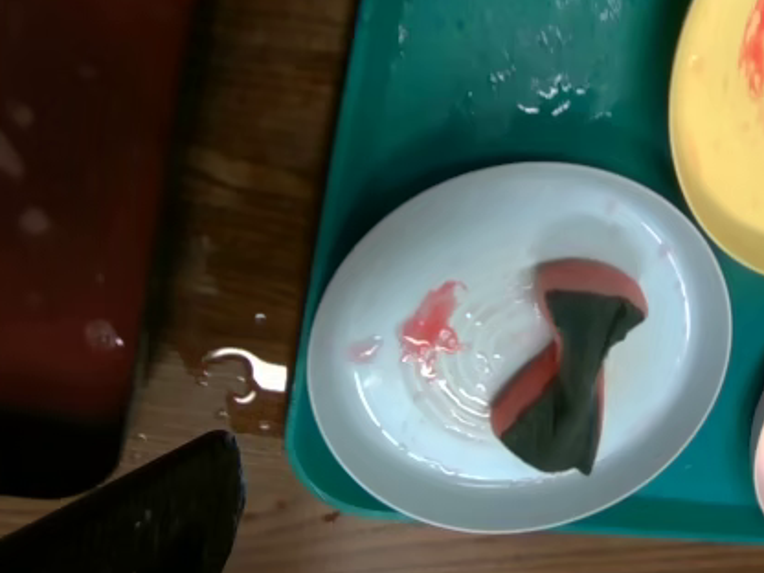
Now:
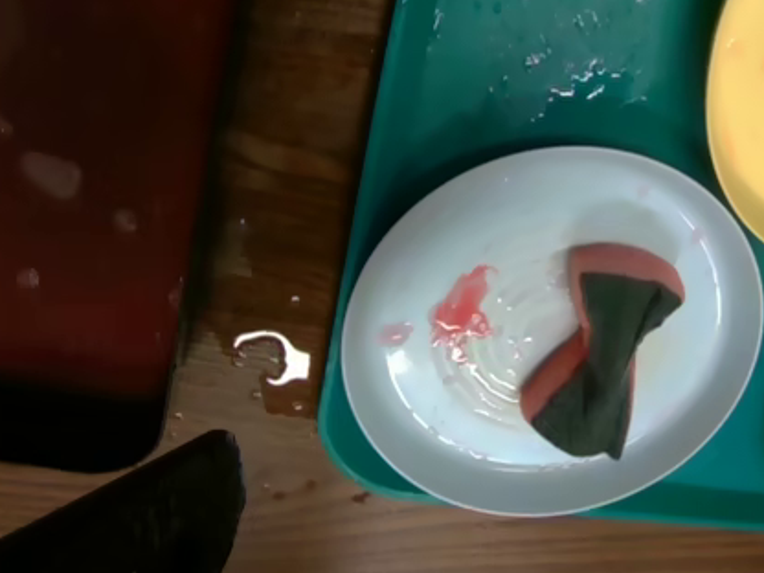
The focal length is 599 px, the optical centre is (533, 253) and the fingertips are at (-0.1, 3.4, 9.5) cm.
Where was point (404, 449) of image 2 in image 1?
[374, 466]
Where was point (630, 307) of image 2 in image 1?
[596, 322]
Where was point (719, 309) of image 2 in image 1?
[688, 323]
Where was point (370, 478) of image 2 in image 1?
[339, 497]
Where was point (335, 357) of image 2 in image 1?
[301, 374]
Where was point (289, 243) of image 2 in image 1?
[253, 260]
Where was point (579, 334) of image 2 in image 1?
[550, 349]
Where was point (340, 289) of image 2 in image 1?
[306, 305]
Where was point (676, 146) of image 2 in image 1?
[642, 161]
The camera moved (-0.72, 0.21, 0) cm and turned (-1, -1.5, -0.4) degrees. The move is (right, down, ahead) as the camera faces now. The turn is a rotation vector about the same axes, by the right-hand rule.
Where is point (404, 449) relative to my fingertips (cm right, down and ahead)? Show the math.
Match in image 1: (374, 466)
Lens distortion: small, but there's too little parallax to triangulate reliably
Depth by eye: about 27.7 cm
Right of the camera = (x - centre x) * depth / focal length = (404 - 533) * 27.7 / 599 = -6.0 cm
Down from the camera = (y - centre y) * depth / focal length = (449 - 253) * 27.7 / 599 = 9.1 cm
From the fingertips = (right, down, depth) - fingertips = (-6.0, 9.1, 27.7) - (-0.1, 3.4, 9.5) = (-5.9, 5.7, 18.2) cm
Between the fingers? no
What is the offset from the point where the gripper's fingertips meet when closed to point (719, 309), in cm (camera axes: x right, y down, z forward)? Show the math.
Match in image 1: (688, 323)
Lens distortion: small
Corrected for the turn = (688, 323) rotated by (1, 1.5, 0.4) degrees = (704, 314)
Shift in x = 704 - 719 = -15 px
Pixels from centre = 704 - 533 = 171 px
Depth = (focal length * move right - pixels from centre * move ahead) / shift = (599 * (-0.72) - 171 * 0) / (-15) = (-431.28 - 0) / (-15) = -431.28 / (-15) = 28.8 cm
Right of the camera = (x - centre x) * depth / focal length = (719 - 533) * 28.8 / 599 = 8.9 cm
Down from the camera = (y - centre y) * depth / focal length = (309 - 253) * 28.8 / 599 = 2.7 cm
From the fingertips = (right, down, depth) - fingertips = (8.9, 2.7, 28.8) - (-0.1, 3.4, 9.5) = (9.0, -0.7, 19.3) cm
Between the fingers? no
